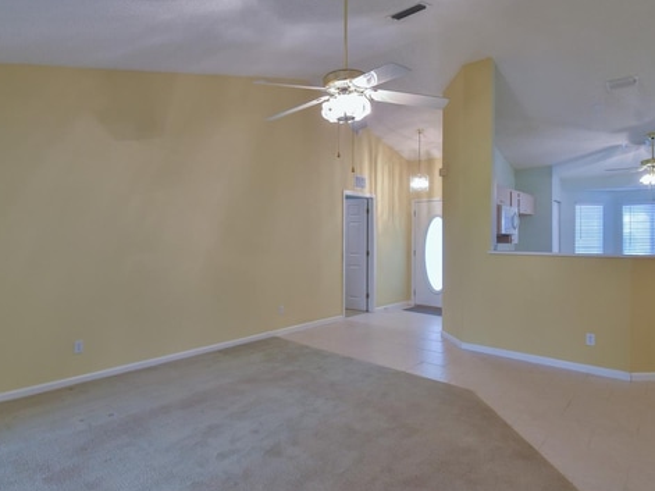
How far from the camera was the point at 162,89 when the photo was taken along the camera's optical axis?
4175mm

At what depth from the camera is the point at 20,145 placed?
3251 millimetres

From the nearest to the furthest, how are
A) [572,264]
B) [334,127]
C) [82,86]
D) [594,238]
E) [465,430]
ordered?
[465,430] < [82,86] < [572,264] < [334,127] < [594,238]

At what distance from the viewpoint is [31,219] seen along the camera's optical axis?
3.34 meters

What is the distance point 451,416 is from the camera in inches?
125

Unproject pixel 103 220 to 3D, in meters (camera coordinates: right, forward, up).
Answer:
(-2.17, 3.79, 0.24)

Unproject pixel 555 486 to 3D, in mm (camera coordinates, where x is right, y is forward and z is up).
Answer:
(1214, 2346, -1291)

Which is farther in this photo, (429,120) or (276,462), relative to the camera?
(429,120)

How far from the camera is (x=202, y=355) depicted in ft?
15.0

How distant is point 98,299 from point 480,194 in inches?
167

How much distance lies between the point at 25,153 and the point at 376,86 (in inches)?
117

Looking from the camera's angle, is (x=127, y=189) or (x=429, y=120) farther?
(x=429, y=120)

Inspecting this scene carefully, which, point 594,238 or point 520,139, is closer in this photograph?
point 520,139

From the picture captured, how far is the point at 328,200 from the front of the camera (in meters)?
6.26

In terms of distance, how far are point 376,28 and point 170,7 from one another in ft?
6.06

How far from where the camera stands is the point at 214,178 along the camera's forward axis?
4.70 metres

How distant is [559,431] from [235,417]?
2.28 m

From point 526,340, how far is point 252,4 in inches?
166

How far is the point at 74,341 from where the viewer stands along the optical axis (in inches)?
143

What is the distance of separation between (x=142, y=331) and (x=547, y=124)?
5978 millimetres

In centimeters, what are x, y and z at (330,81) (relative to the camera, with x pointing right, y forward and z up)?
(1, 273, 110)

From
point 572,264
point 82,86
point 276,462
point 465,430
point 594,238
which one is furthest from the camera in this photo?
point 594,238

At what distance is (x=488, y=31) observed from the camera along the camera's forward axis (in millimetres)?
3996
